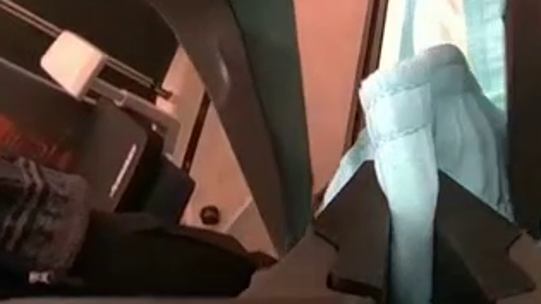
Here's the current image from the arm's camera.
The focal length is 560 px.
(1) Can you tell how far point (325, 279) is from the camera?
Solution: Its depth is about 6.3 centimetres.
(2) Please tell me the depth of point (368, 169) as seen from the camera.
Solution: I'd say 9.9 centimetres.
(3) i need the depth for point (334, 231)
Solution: Depth: 7.5 centimetres.
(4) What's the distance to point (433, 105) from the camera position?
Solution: It's roughly 8.9 centimetres from the lens.
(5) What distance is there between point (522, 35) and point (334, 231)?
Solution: Approximately 6.0 centimetres.
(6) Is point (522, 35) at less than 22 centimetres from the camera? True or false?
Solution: true
